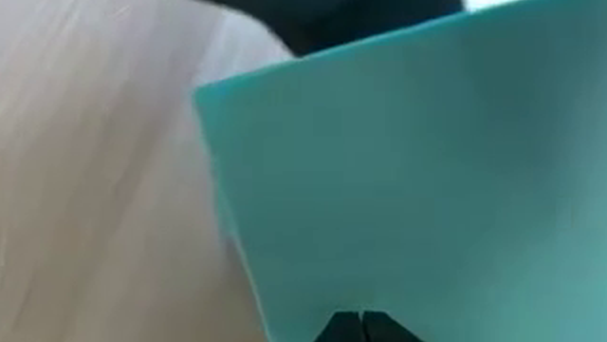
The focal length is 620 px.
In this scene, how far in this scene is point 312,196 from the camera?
0.113 metres

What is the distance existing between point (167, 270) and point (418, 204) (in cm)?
4.8

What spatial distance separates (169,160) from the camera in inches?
4.93

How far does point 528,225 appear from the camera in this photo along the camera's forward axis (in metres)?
0.115

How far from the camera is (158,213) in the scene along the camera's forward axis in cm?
11.8

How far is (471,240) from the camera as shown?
0.374ft

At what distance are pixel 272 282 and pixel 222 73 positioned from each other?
0.053 metres

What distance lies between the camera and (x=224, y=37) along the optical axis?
5.78 inches

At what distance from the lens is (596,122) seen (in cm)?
11.4

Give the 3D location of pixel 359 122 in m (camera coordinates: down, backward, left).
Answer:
(-0.008, -0.113, -0.010)

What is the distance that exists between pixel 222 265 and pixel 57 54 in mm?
63

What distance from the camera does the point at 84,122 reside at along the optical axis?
5.06 inches

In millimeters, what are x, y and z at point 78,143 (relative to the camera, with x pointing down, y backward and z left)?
(-5, -125, 46)

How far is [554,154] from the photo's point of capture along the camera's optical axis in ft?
0.376

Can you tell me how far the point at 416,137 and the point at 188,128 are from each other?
1.88 inches

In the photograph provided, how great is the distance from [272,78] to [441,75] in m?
0.030

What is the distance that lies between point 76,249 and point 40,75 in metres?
0.044

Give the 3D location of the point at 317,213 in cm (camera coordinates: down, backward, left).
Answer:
(0.8, -11.3, -0.3)
